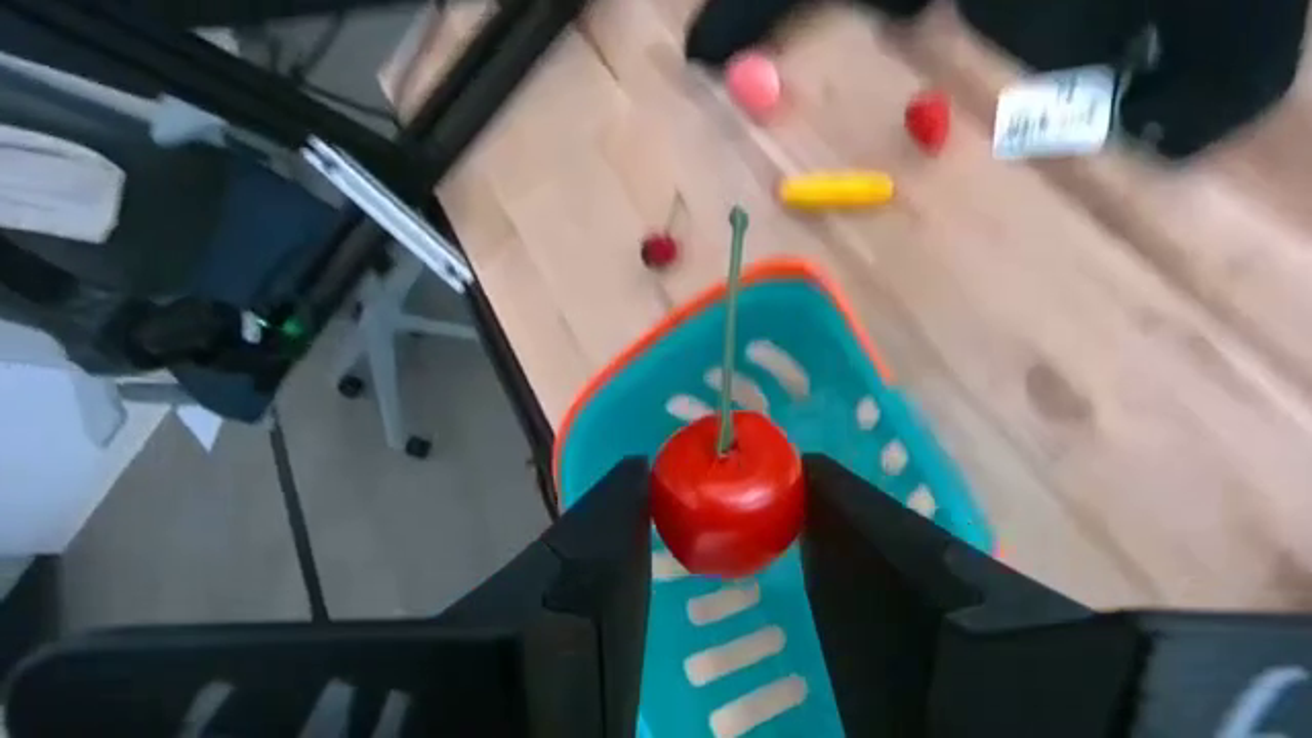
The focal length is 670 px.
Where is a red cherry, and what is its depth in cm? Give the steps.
Position in the image: (927, 121)
Edges: (927, 93), (927, 152)
Size in the image = 152 - 93 = 59 px
Actual size ≈ 3.1 cm
Distance = focal length · actual size / size in the image = 670 · 3.1 / 59 = 35.2 cm
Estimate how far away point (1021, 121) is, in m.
0.335
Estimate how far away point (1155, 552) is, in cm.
27.5
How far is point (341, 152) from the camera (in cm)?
51.9
